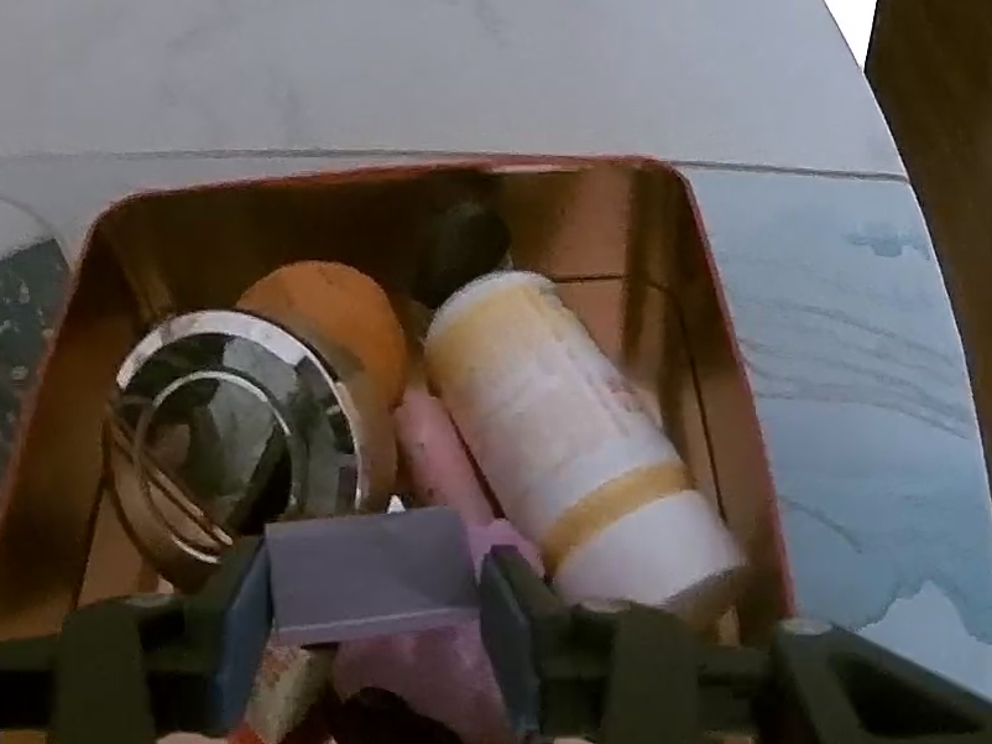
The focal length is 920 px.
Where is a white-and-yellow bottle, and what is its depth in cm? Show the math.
Pixel: (558, 419)
Edge pixels: (499, 507), (658, 413)
Apparent size = sqrt((658 - 499)**2 + (507 - 413)**2) = 185 px
Physical size ~ 4.5 cm
Distance = focal length * physical size / apparent size = 920 * 4.5 / 185 = 22.4 cm
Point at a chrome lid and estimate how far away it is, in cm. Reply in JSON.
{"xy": [229, 419], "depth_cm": 21.5}
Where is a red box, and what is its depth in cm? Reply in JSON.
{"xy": [31, 446], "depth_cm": 22.2}
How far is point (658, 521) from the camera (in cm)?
19.1
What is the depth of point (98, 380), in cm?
26.3
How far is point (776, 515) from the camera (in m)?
0.177
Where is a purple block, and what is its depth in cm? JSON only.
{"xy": [371, 571], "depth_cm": 14.1}
